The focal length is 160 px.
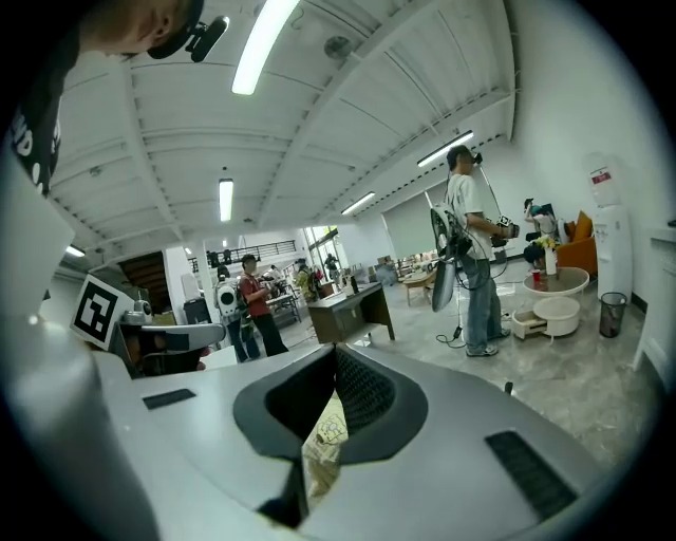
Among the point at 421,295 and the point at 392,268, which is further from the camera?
the point at 392,268

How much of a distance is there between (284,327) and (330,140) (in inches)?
155.72

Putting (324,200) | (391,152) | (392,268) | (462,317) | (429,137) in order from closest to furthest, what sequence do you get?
(462,317)
(429,137)
(391,152)
(324,200)
(392,268)

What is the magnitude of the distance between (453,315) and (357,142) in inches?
116.10

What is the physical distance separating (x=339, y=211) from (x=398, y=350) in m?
3.929

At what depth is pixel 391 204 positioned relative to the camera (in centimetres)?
444.0

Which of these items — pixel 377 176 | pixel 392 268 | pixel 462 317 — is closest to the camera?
pixel 462 317

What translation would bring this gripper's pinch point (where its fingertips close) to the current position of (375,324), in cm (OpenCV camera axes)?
(47.9, 67.0, 183.5)

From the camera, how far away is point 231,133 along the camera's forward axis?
4.351ft

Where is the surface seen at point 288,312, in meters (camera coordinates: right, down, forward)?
(-1.318, 1.172, 4.065)

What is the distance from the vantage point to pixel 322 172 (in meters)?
2.780

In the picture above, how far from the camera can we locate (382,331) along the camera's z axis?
2138 mm

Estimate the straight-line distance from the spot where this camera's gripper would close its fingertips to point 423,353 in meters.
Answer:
1.698

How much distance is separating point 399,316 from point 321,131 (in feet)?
9.850

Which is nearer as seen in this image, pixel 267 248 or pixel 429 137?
pixel 429 137

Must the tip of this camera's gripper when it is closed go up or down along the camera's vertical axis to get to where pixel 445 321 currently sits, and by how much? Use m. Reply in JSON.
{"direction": "down", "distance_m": 0.627}

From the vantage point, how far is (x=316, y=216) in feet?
15.601

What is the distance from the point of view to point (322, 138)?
1.934 m

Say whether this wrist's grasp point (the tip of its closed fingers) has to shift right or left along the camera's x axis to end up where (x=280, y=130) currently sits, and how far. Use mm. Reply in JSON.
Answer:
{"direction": "left", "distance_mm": 717}

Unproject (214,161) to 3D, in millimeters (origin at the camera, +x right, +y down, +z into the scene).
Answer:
(-1666, -1447, 1591)

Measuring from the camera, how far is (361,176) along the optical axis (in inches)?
130.11

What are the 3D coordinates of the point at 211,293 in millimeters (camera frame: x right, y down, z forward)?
(-2853, 563, 3027)

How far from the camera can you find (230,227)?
3.388m

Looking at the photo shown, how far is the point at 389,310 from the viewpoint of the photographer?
2888 mm

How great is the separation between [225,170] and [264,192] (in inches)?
38.00

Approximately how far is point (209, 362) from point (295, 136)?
2715 mm

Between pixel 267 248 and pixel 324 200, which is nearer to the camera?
pixel 324 200
